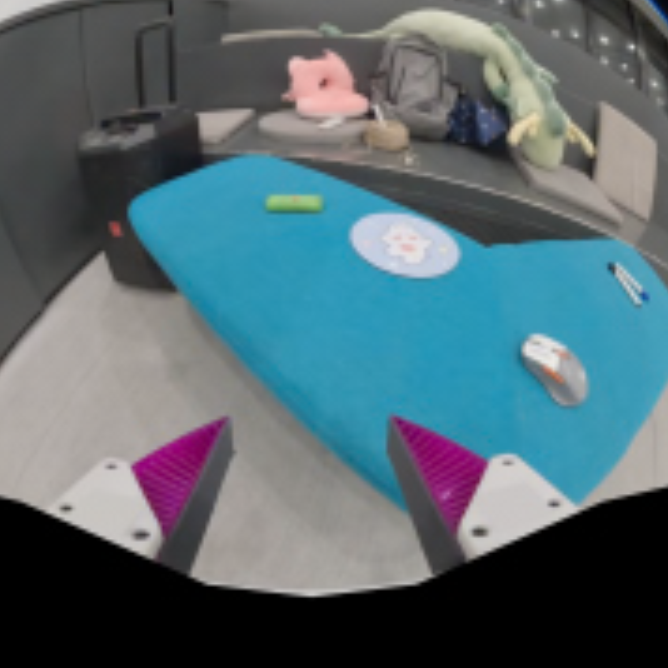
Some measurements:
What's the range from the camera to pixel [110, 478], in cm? Somewhere near 8.5 centimeters.
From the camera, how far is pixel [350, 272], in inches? Depth: 20.0 inches.
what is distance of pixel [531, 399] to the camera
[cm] I'd say 36.5 centimeters.
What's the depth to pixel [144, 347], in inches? About 34.9 inches from the camera.
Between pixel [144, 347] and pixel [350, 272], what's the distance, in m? Close to 0.725 meters.
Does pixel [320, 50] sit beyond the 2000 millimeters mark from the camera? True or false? False.
